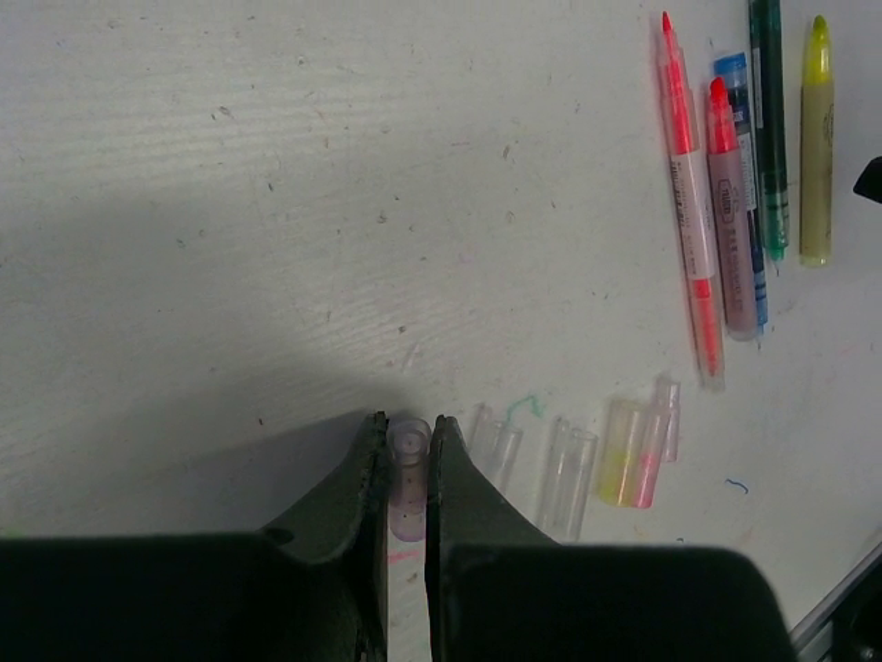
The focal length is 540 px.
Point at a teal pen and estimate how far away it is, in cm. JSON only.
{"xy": [761, 47], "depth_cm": 20.2}
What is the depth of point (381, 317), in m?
0.146
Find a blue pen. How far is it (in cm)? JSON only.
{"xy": [731, 68], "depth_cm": 19.3}
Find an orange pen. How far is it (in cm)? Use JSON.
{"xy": [678, 102], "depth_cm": 18.3}
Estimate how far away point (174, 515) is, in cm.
12.8
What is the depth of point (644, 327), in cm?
20.3
